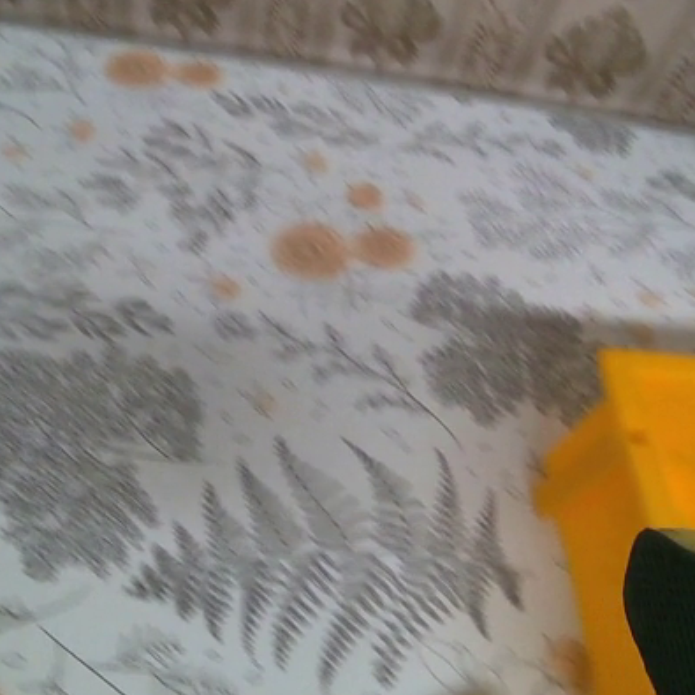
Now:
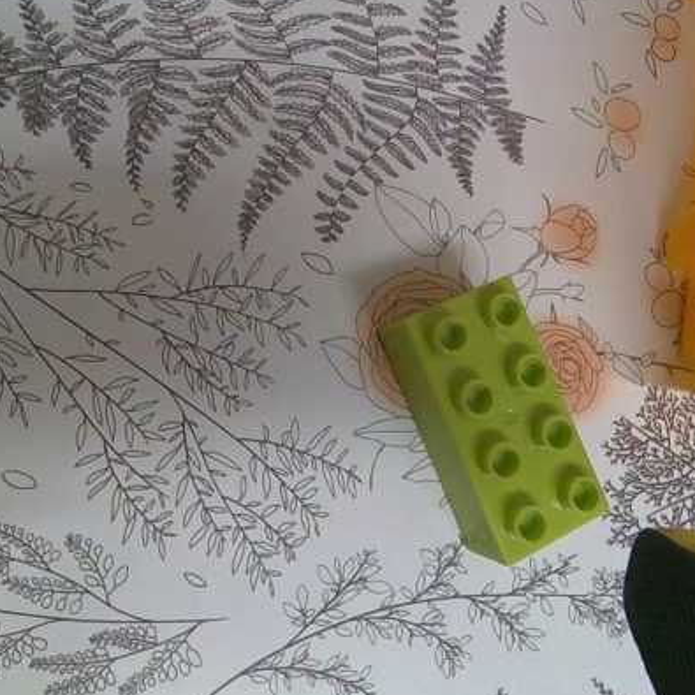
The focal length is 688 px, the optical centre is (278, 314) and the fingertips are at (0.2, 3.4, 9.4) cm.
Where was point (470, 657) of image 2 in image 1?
out of view
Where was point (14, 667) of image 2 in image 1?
out of view
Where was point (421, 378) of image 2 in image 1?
out of view
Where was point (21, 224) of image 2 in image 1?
[175, 687]
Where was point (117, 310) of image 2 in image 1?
out of view
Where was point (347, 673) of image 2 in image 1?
out of view
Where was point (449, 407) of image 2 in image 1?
out of view
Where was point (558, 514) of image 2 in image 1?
out of view
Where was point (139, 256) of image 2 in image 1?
out of view
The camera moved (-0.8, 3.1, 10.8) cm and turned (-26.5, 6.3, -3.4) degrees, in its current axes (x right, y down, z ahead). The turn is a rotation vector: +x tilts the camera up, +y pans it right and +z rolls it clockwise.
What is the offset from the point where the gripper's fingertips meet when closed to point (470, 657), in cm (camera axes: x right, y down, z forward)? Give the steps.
In image 1: out of view, so can't triangulate
Estimated depth ≈ 17.5 cm
Right of the camera = (x - centre x) × depth / focal length = (470 - 278) × 17.5 / 688 = 4.9 cm
Down from the camera = (y - centre y) × depth / focal length = (657 - 314) × 17.5 / 688 = 8.7 cm
Offset = (right, down, depth) - fingertips = (4.9, 8.7, 17.5) - (0.2, 3.4, 9.4) = (4.7, 5.3, 8.1) cm
Would closing now pinch that exact spot? no
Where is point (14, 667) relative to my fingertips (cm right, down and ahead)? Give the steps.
In image 1: out of view, so can't triangulate
Estimated depth ≈ 15.2 cm
Right of the camera = (x - centre x) × depth / focal length = (14 - 278) × 15.2 / 688 = -5.8 cm
Down from the camera = (y - centre y) × depth / focal length = (667 - 314) × 15.2 / 688 = 7.8 cm
Offset = (right, down, depth) - fingertips = (-5.8, 7.8, 15.2) - (0.2, 3.4, 9.4) = (-6.0, 4.4, 5.8) cm
Would closing now pinch that exact spot? no
